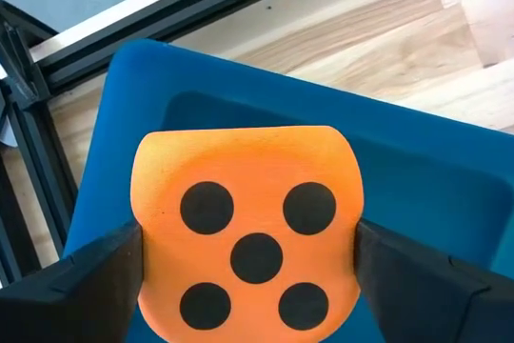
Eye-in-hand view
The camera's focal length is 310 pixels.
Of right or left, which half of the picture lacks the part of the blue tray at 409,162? left
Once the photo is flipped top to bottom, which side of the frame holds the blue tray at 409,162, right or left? right
